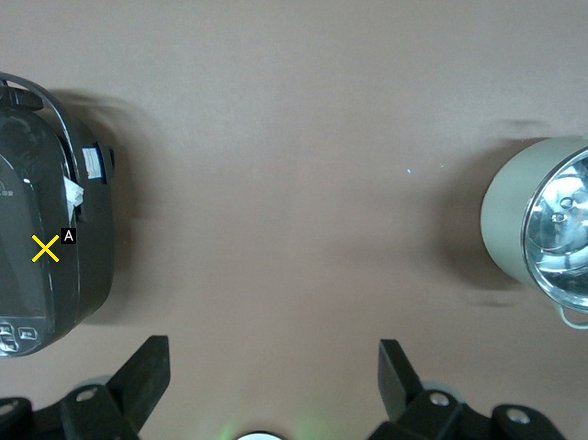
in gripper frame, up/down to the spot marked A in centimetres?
up by 0.8 centimeters
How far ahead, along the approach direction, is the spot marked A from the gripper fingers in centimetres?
27.7 centimeters
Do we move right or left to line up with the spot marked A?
left
